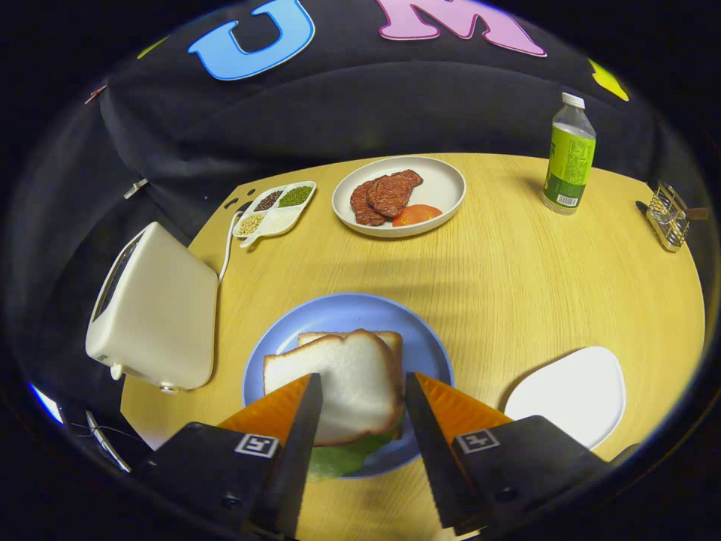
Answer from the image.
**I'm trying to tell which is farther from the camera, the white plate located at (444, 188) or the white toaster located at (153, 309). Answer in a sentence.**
The white plate is the farther one.

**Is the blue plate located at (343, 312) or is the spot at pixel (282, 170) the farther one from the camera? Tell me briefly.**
Looks like the spot at pixel (282, 170).

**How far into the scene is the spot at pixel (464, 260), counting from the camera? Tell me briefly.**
About 10.2 inches from the camera.

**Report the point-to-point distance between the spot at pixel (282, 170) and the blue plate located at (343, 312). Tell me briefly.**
21.8 inches or so.

